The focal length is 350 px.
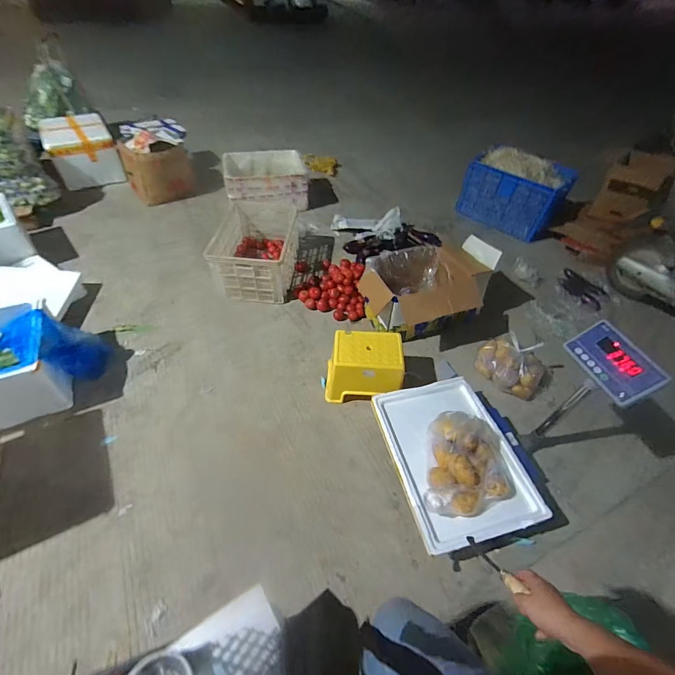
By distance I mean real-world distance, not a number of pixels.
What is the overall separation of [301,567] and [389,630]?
620 millimetres

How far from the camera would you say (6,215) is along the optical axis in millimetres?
1939

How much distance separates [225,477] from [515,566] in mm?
1076

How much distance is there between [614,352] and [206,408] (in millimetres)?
1541

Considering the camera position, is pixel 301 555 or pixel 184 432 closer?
pixel 301 555

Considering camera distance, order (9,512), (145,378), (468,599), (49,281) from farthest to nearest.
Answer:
(49,281), (145,378), (9,512), (468,599)

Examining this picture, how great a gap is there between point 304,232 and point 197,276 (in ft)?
2.71

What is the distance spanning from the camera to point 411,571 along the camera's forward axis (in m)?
1.19

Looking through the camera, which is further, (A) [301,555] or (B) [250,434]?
(B) [250,434]

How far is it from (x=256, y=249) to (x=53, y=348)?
1286 mm

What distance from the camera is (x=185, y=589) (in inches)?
45.67

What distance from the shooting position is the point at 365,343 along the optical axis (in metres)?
1.53

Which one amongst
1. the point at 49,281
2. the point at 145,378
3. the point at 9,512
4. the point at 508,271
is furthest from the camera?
the point at 508,271

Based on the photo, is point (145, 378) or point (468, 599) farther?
point (145, 378)

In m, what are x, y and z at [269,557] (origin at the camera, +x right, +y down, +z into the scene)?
(-0.235, 0.762, 1.204)

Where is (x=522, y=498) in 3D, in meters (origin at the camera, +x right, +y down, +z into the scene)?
(0.635, 0.550, 1.191)

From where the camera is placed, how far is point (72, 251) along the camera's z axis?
2.23 meters

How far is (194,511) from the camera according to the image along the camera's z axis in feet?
4.28

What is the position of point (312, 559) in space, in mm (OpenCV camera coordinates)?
(-86, 765, 1199)

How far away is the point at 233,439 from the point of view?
147.4 centimetres

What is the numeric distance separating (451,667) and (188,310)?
1.80 metres

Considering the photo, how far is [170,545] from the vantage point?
1226mm

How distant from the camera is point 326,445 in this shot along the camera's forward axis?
4.719 feet
